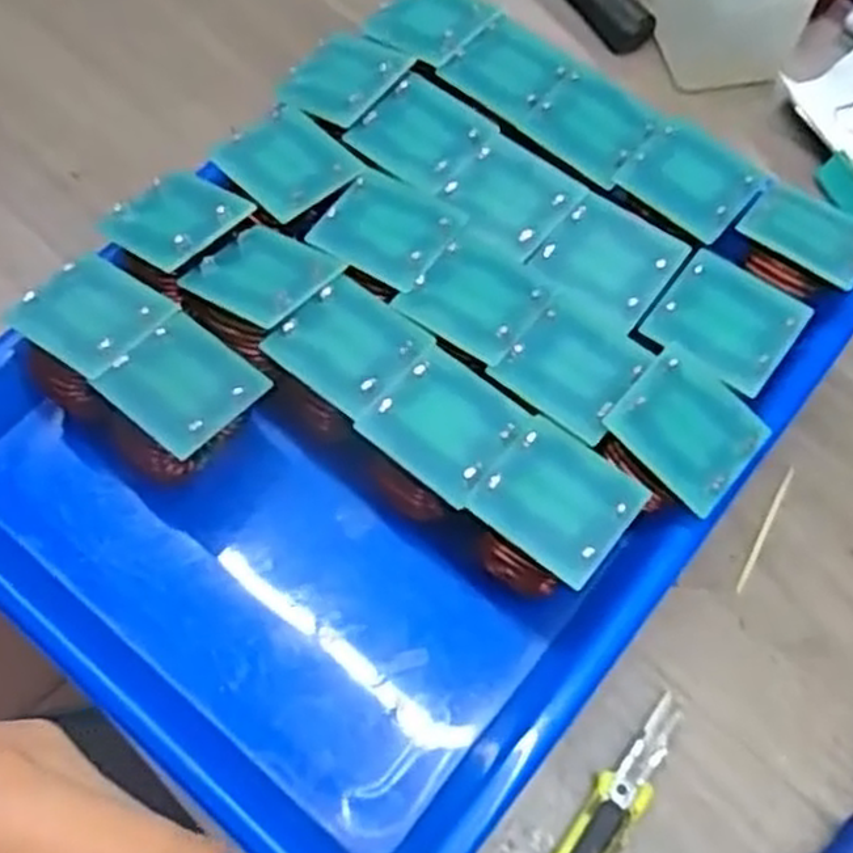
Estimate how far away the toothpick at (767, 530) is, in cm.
36.4
